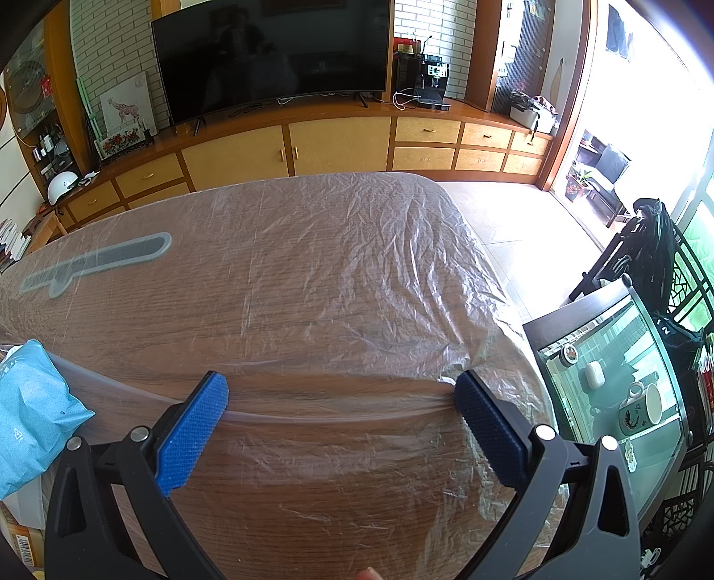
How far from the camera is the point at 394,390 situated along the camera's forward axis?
0.108 meters

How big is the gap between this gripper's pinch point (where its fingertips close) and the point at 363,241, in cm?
7.7

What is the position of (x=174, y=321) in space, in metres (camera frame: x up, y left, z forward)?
(-0.011, 0.090, 0.125)

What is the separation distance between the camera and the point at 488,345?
11.9 cm

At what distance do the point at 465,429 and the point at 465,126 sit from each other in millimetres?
1775

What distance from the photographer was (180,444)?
0.065m

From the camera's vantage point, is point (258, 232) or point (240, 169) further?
point (240, 169)

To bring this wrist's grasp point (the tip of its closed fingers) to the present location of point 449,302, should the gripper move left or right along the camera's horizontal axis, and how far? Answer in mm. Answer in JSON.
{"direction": "right", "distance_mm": 53}

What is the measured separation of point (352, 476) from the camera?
8.8cm

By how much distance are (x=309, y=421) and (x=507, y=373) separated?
3.65 inches

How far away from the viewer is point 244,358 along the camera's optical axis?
0.116 m

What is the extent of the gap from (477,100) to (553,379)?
6.666 ft

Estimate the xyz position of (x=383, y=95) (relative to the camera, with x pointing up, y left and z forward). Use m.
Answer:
(1.164, -0.225, 1.229)

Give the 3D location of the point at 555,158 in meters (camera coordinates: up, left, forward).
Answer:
(1.105, -1.644, 1.437)

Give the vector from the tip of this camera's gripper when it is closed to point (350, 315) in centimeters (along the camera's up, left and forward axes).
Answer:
(2.9, -0.2, 0.0)

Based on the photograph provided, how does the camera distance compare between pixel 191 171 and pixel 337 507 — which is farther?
pixel 191 171

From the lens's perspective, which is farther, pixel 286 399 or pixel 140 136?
pixel 140 136

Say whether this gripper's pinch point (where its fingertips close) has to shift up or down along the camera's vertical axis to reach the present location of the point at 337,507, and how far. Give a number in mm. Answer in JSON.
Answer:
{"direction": "down", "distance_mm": 40}

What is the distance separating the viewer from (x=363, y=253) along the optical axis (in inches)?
6.02

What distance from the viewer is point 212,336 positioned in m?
0.121

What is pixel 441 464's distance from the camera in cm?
8.9

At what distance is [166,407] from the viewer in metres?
0.099

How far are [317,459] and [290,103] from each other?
170.4cm

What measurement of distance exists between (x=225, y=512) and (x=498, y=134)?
204.1 centimetres

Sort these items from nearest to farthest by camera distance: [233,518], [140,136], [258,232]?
1. [233,518]
2. [258,232]
3. [140,136]

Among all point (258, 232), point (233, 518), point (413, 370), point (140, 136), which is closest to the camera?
point (233, 518)

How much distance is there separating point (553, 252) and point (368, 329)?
5.536 feet
